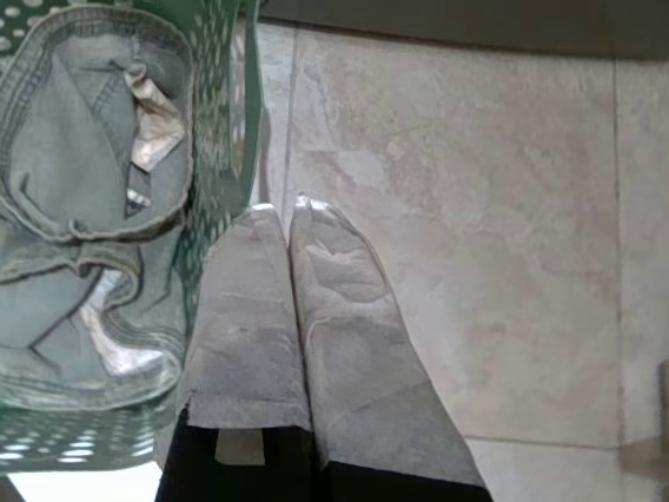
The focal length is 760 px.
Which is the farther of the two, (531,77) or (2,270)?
(531,77)

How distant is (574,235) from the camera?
78.0 cm

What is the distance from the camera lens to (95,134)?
2.107 feet

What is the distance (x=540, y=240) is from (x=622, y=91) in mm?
187

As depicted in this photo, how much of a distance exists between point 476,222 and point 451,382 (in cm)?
15.7

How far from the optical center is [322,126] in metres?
0.748

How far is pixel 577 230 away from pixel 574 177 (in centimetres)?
5.4

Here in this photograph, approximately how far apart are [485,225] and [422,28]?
0.197 m

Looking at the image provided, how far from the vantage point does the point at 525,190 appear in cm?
78.0

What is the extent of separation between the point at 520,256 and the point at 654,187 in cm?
16.2

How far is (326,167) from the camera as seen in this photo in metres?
0.741

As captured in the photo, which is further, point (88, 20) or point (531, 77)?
point (531, 77)

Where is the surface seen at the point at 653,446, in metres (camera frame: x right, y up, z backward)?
(0.289, -0.180, -0.747)

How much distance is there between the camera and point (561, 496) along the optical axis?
72.2 centimetres

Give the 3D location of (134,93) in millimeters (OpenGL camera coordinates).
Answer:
(-178, 139, -654)

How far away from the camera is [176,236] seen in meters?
0.665

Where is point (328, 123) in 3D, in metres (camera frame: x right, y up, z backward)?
(-0.010, 0.125, -0.750)

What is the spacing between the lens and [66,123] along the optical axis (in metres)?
0.634

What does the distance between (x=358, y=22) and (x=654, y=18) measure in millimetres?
264

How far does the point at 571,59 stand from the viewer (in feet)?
2.660
